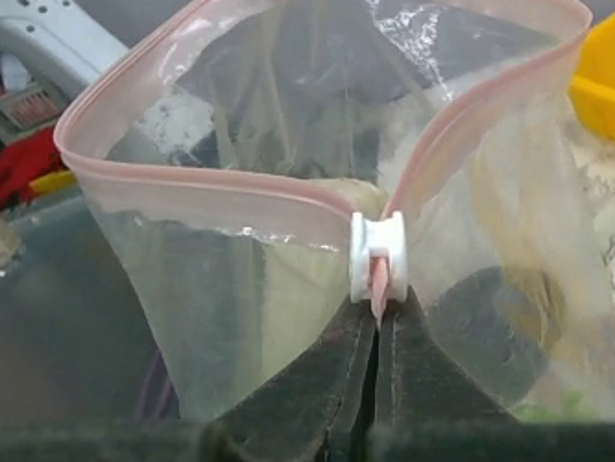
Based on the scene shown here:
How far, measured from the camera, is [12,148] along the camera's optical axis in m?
2.322

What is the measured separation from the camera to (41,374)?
73.5cm

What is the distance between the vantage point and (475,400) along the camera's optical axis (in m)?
0.084

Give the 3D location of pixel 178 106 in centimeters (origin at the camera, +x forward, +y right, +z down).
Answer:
(21.0, -3.6, -3.5)

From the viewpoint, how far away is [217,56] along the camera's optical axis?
0.215 m

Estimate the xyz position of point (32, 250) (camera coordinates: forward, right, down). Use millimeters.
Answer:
(956, -337, 23)

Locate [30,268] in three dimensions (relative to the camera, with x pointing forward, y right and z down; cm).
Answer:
(91.8, -32.5, 4.4)

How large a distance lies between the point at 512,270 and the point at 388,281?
66 mm

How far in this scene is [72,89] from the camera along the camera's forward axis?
57.6 centimetres

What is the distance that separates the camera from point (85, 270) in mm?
845

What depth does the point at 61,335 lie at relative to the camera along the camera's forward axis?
76.8 centimetres

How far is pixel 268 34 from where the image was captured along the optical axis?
0.729 feet

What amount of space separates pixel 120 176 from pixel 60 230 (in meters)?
0.836

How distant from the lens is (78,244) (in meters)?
0.902
